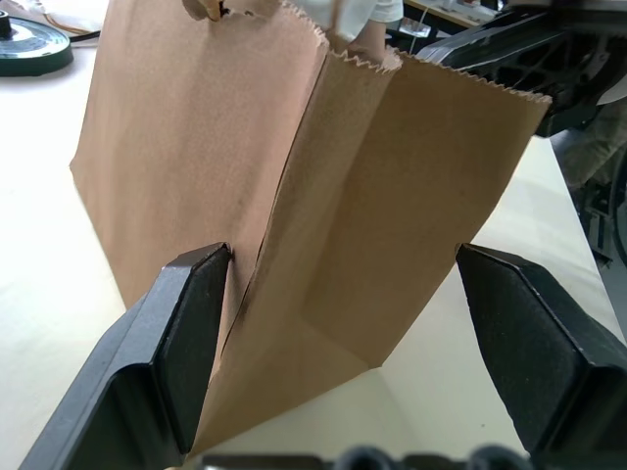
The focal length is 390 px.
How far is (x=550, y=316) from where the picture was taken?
6.7 cm

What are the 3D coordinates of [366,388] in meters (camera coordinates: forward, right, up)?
(0.182, 0.024, -0.069)

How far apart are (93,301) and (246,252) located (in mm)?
119

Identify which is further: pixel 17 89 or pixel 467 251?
pixel 17 89

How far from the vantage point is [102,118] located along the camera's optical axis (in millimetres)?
195

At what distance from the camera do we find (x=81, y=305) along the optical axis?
170mm

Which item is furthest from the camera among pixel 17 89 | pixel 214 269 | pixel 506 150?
pixel 17 89

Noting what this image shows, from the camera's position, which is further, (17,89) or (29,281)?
(17,89)

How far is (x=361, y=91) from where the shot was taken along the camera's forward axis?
0.074 meters

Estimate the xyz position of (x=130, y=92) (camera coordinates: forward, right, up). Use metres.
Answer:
(0.160, -0.078, 0.063)

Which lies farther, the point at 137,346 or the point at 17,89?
the point at 17,89

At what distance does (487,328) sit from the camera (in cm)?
9.0

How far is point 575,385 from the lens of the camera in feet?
0.201

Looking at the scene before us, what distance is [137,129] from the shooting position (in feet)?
0.501

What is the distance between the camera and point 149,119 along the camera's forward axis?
0.470ft

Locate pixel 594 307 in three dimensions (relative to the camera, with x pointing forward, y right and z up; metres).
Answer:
(0.275, 0.198, -0.047)

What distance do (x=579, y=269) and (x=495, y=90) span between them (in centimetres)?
28.3

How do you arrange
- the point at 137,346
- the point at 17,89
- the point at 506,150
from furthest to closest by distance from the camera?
the point at 17,89, the point at 506,150, the point at 137,346

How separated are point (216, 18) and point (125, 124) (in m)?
0.081

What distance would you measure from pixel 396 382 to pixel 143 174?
0.147 meters

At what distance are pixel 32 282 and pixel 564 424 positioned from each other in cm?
20.1

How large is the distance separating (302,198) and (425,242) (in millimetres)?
56

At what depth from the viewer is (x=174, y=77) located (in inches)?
4.97
